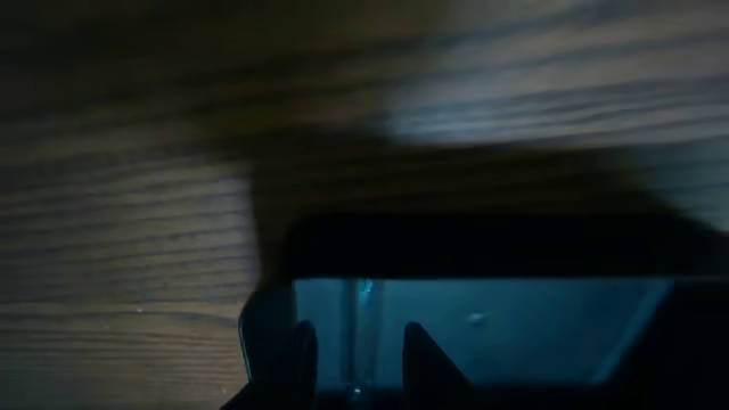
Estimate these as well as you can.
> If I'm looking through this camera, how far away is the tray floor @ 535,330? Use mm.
around 171 millimetres
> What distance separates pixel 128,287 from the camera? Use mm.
around 151 millimetres
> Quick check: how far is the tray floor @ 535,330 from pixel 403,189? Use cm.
around 10.0 centimetres
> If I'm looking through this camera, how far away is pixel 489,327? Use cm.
around 16.8 centimetres
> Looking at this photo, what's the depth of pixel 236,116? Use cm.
around 11.7 centimetres
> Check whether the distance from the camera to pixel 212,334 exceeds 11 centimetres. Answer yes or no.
yes
